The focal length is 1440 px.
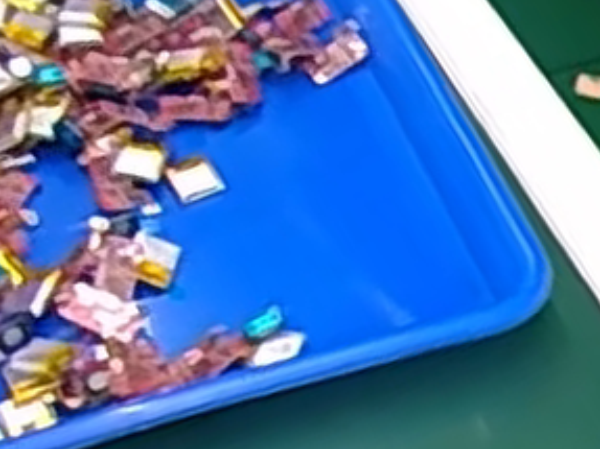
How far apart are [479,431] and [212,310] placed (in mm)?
111

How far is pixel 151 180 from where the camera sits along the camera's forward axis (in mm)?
603

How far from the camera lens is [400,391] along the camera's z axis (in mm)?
526

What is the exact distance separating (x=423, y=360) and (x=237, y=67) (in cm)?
17.9

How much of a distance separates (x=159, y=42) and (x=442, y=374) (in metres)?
0.213

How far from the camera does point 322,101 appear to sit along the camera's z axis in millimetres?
641

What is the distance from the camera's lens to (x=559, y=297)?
1.733ft

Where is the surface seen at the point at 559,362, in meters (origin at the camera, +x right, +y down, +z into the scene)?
(0.095, 0.051, 0.525)

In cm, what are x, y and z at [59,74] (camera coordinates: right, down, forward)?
(-10.2, -6.5, 63.0)

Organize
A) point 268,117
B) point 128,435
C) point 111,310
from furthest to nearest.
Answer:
point 268,117 > point 111,310 > point 128,435

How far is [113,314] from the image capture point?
552mm

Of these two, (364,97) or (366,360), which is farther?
(364,97)

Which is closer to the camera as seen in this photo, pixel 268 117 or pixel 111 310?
pixel 111 310

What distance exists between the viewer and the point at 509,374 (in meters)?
0.527

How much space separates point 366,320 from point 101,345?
3.85 inches

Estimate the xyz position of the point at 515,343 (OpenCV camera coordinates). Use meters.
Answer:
(0.079, 0.044, 0.529)

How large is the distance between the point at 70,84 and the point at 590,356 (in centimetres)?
25.3

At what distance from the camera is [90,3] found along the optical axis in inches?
25.96

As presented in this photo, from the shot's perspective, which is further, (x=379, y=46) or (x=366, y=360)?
(x=379, y=46)

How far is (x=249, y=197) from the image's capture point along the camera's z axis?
23.53 inches

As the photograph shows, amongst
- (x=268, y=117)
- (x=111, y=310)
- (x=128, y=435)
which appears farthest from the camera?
(x=268, y=117)

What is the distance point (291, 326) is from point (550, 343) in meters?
0.096

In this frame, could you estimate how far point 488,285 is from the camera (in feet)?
1.730
